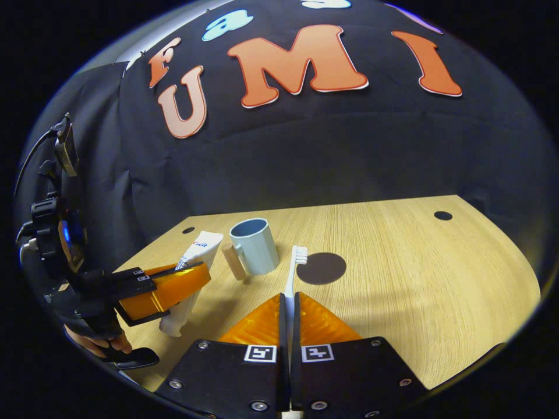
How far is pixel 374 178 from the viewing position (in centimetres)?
47.2

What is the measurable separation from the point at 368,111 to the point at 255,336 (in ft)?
1.69

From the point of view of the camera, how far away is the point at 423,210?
395 millimetres

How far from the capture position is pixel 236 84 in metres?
0.43

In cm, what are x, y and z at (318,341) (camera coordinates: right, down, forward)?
(2.0, 7.8, 7.2)

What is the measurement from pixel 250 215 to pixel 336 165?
35.1 cm

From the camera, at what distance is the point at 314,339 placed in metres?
0.07

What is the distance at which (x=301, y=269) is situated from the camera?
327 millimetres

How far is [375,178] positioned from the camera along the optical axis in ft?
1.55

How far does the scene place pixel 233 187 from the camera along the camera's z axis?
0.66m

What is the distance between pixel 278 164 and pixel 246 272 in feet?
1.19

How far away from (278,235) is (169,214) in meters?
0.69

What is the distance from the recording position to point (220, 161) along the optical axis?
61.0 cm

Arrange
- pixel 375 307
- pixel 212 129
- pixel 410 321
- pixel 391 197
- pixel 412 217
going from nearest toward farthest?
pixel 410 321 → pixel 375 307 → pixel 412 217 → pixel 391 197 → pixel 212 129

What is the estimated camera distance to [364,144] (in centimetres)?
42.5

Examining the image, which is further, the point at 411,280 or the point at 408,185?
the point at 408,185

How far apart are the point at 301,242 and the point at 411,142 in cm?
41.3

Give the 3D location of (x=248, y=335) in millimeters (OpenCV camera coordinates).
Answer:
(-18, 79, 80)

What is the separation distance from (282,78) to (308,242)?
48.7 cm

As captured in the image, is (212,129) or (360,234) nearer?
(360,234)

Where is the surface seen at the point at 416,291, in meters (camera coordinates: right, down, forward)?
(0.203, 0.138, 0.195)

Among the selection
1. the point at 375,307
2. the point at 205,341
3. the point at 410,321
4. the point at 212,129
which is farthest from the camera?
the point at 212,129

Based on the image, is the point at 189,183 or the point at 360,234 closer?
the point at 360,234
